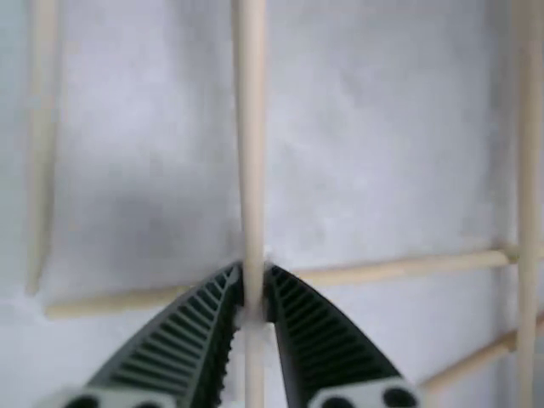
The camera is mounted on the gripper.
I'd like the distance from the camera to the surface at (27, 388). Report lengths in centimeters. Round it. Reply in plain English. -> The distance from the camera to the surface at (27, 388) is 17 centimeters.
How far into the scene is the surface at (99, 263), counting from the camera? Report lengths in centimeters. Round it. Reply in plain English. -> The surface at (99, 263) has a depth from the camera of 15 centimeters.
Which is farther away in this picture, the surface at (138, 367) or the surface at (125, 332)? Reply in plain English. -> Out of the surface at (138, 367) and the surface at (125, 332), the one further from the camera is the surface at (125, 332).
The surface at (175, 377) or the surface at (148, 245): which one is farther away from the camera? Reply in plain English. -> Comparing the surface at (175, 377) with the surface at (148, 245), the object at greater depth is the surface at (148, 245).
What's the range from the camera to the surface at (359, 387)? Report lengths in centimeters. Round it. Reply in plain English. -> The distance between the camera and the surface at (359, 387) comes out to 8 centimeters.
